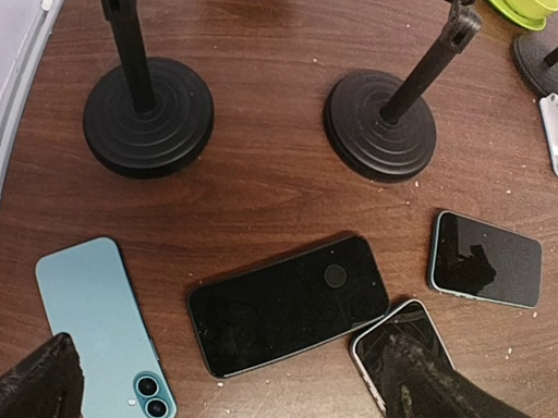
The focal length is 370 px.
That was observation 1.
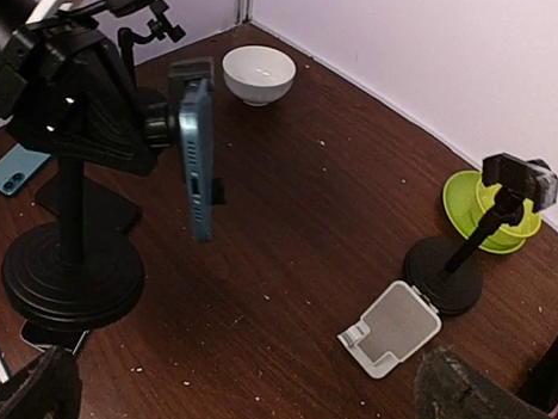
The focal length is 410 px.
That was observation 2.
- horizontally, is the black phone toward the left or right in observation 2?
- left
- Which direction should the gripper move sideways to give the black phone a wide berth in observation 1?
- left
